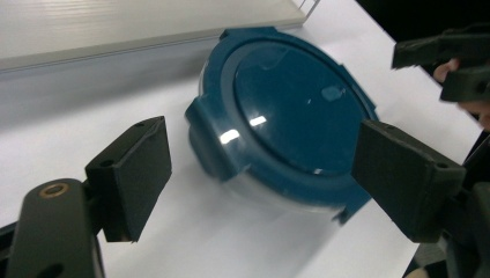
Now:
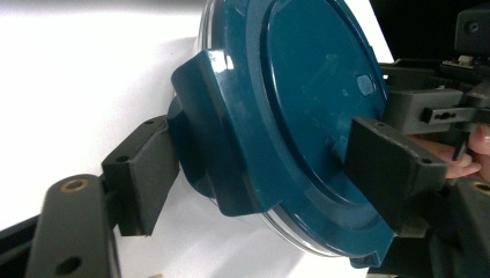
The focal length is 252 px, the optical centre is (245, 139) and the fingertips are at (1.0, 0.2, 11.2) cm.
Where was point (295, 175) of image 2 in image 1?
[269, 158]
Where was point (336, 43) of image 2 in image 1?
[298, 71]
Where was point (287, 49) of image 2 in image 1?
[252, 87]
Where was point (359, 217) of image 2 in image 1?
[334, 184]
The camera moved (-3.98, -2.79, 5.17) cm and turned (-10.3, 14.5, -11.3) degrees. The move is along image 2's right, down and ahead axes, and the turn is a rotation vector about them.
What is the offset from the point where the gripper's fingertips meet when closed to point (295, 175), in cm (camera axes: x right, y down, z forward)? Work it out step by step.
Same point in image 1: (269, 158)
Lens distortion: small
Without the rotation = (269, 158) rotated by (10.3, -14.5, 11.3) degrees = (205, 111)
Parallax in x = 205 − 295 = -90 px
Pixels from centre = 205 − 245 = -40 px
Depth = (focal length × move right − pixels from centre × move ahead) ÷ parallax = (252 × (-3.98) − (-40) × 5.17) ÷ (-90) = (-1002.96 − (-206.8)) ÷ (-90) = -796.16 ÷ (-90) = 8.8 cm
Right of the camera = (x − centre x) × depth ÷ focal length = (295 − 245) × 8.8 ÷ 252 = 1.7 cm
Down from the camera = (y − centre y) × depth ÷ focal length = (175 − 139) × 8.8 ÷ 252 = 1.3 cm
Offset = (right, down, depth) − fingertips = (1.7, 1.3, 8.8) − (1.0, 0.2, 11.2) = (0.7, 1.1, -2.4) cm
Between the fingers? maybe
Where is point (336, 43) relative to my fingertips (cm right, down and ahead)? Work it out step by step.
Same point in image 1: (298, 71)
Lens distortion: small
Without the rotation = (298, 71) rotated by (10.3, -14.5, 11.3) degrees = (252, 28)
Parallax in x = 252 − 336 = -84 px
Pixels from centre = 252 − 245 = 7 px
Depth = (focal length × move right − pixels from centre × move ahead) ÷ parallax = (252 × (-3.98) − 7 × 5.17) ÷ (-84) = (-1002.96 − 36.19) ÷ (-84) = -1039.15 ÷ (-84) = 12.4 cm
Right of the camera = (x − centre x) × depth ÷ focal length = (336 − 245) × 12.4 ÷ 252 = 4.5 cm
Down from the camera = (y − centre y) × depth ÷ focal length = (43 − 139) × 12.4 ÷ 252 = -4.7 cm
Offset = (right, down, depth) − fingertips = (4.5, -4.7, 12.4) − (1.0, 0.2, 11.2) = (3.5, -4.9, 1.2) cm
Between the fingers? no
